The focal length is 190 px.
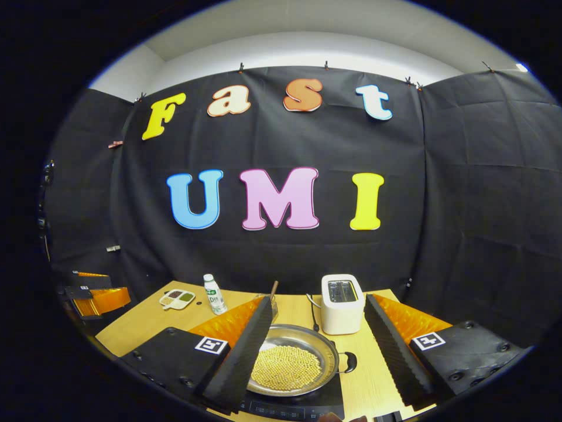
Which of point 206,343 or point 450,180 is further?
point 450,180

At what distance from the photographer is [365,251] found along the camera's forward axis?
2.951 ft

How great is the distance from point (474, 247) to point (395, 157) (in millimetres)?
678

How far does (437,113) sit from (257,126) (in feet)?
3.50

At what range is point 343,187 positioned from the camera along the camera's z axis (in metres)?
0.89

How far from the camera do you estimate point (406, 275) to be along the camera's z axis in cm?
88.3

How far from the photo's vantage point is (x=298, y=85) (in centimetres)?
89.0

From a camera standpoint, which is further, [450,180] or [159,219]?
[159,219]

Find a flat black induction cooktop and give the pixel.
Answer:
[297,405]

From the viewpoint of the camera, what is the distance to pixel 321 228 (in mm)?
915

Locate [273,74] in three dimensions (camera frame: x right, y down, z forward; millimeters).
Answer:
(-103, -937, 872)

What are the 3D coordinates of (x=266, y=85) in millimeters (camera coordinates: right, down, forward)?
(-133, -837, 895)

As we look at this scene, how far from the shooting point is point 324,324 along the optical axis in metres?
0.49

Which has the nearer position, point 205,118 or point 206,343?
point 206,343

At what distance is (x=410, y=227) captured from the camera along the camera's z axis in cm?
86.1

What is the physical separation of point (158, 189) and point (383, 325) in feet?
3.79

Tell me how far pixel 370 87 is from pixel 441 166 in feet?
2.28

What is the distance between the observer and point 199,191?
3.038 ft
